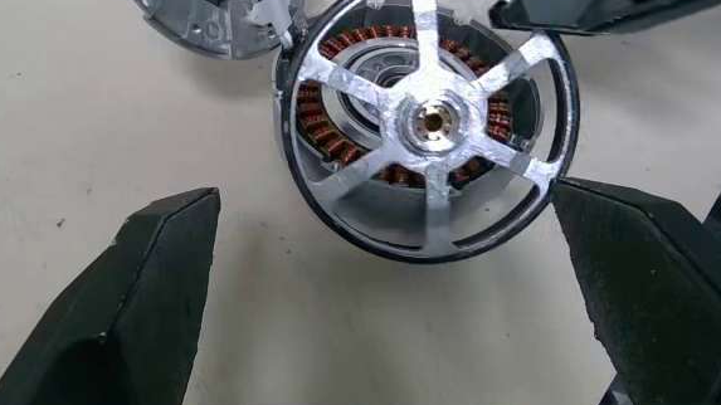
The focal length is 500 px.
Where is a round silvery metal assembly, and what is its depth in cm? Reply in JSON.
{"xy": [410, 115], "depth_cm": 12.6}
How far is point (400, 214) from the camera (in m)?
0.138
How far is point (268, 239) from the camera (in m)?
0.146
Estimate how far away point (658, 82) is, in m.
0.212
